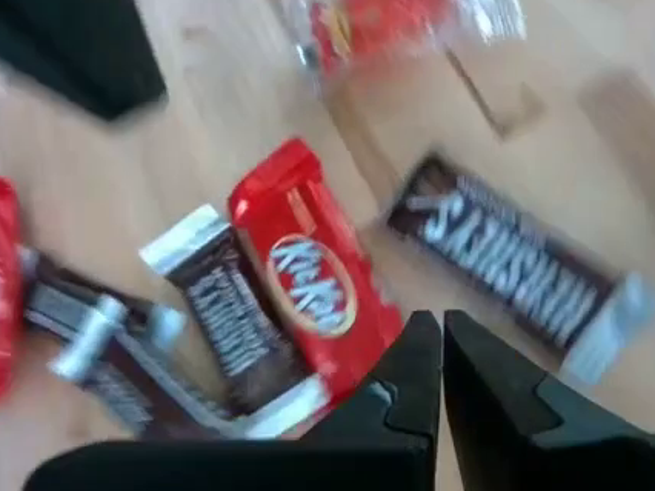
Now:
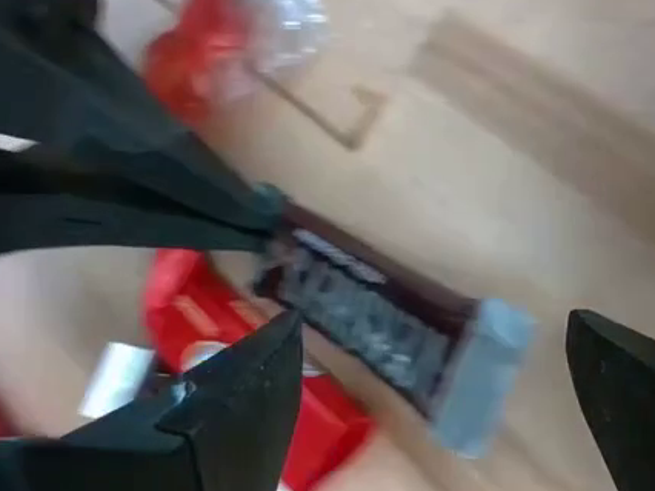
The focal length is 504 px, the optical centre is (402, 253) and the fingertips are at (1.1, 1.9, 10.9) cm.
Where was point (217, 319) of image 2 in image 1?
[317, 223]
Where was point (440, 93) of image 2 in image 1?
[599, 132]
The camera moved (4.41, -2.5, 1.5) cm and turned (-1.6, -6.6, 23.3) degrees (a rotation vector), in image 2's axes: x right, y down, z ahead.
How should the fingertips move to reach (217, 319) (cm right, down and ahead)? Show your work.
In image 1: (317, 223)
Lens distortion: small
Without the rotation = (317, 223) rotated by (1.6, 6.6, -23.3) degrees = (367, 234)
Disparity in x = 367 - 217 = 150 px
Pixels from centre = 367 - 402 = -35 px
Depth = (focal length · move right - pixels from centre · move ahead) / disparity = (504 · 4.41 - (-35) · 1.5) / 150 = (2222.64 - (-52.5)) / 150 = 2275.14 / 150 = 15.2 cm
Right of the camera = (x - centre x) · depth / focal length = (217 - 402) · 15.2 / 504 = -5.6 cm
Down from the camera = (y - centre y) · depth / focal length = (319 - 253) · 15.2 / 504 = 2.0 cm
From the fingertips = (right, down, depth) - fingertips = (-5.6, 2.0, 15.2) - (1.1, 1.9, 10.9) = (-6.7, 0.1, 4.3) cm
Is that point where the fingertips would close? no
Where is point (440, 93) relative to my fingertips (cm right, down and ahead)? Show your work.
In image 1: (599, 132)
Lens distortion: small
Without the rotation = (599, 132) rotated by (1.6, 6.6, -23.3) degrees = (598, 27)
Disparity in x = 598 - 440 = 158 px
Pixels from centre = 598 - 402 = 196 px
Depth = (focal length · move right - pixels from centre · move ahead) / disparity = (504 · 4.41 - 196 · 1.5) / 158 = (2222.64 - 294) / 158 = 1928.64 / 158 = 12.2 cm
Right of the camera = (x - centre x) · depth / focal length = (440 - 402) · 12.2 / 504 = 0.9 cm
Down from the camera = (y - centre y) · depth / focal length = (93 - 253) · 12.2 / 504 = -3.9 cm
From the fingertips = (right, down, depth) - fingertips = (0.9, -3.9, 12.2) - (1.1, 1.9, 10.9) = (-0.2, -5.8, 1.3) cm
Is that point where the fingertips would close? no
